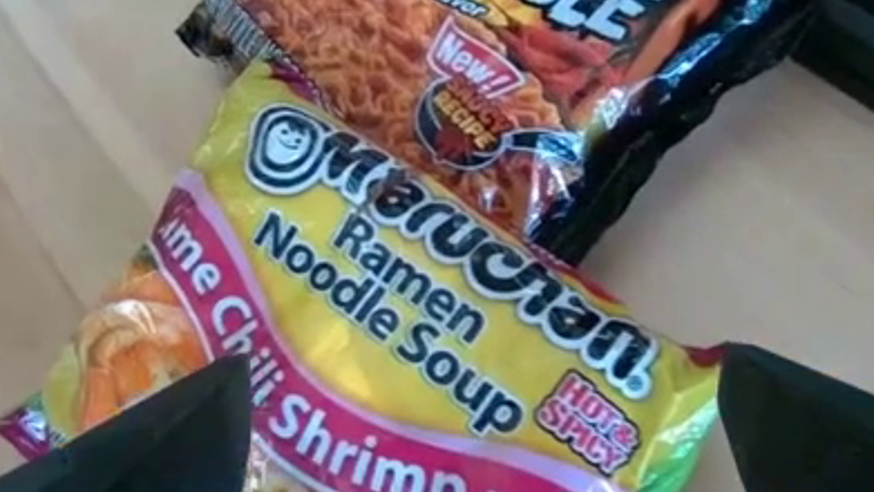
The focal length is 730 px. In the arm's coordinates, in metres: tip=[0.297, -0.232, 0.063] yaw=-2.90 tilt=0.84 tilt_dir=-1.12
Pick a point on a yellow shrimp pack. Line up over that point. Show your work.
Yellow shrimp pack: pixel (392, 439)
Going straight down, the gripper lands at: (502, 438)
Offset right in the picture ~ -0.021 m
Offset up in the picture ~ 0.001 m
Picture right, in the arm's axes = (cos(yaw), sin(yaw)) = (cos(-2.90), sin(-2.90)) = (-0.971, -0.239)
Picture up, in the arm's axes = (-sin(yaw), cos(yaw)) = (0.239, -0.971)
Move = offset right * picture right + offset up * picture up = -0.021 * (-0.971, -0.239) + 0.001 * (0.239, -0.971) = (0.021, 0.004) m
Target = tip + move = (0.297, -0.232) + (0.021, 0.004) = (0.318, -0.228) m
Length of the move = sqrt(0.021**2 + 0.004**2) = 0.021 m
Lined up before the move (within 0.02 m)? 0.021 >= 0.02, so no
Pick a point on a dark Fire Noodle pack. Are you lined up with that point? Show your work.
Dark Fire Noodle pack: pixel (513, 5)
Going straight down, the gripper lands at: (502, 438)
Offset right in the picture ~ 0.009 m
Offset up in the picture ~ 0.106 m
Picture right, in the arm's axes = (cos(yaw), sin(yaw)) = (cos(-2.90), sin(-2.90)) = (-0.971, -0.239)
Picture up, in the arm's axes = (-sin(yaw), cos(yaw)) = (0.239, -0.971)
Move = offset right * picture right + offset up * picture up = 0.009 * (-0.971, -0.239) + 0.106 * (0.239, -0.971) = (0.017, -0.105) m
Target = tip + move = (0.297, -0.232) + (0.017, -0.105) = (0.314, -0.337) m
Length of the move = sqrt(0.017**2 + (-0.105)**2) = 0.106 m
Lined up (within 0.02 m)? 0.106 >= 0.02, so no
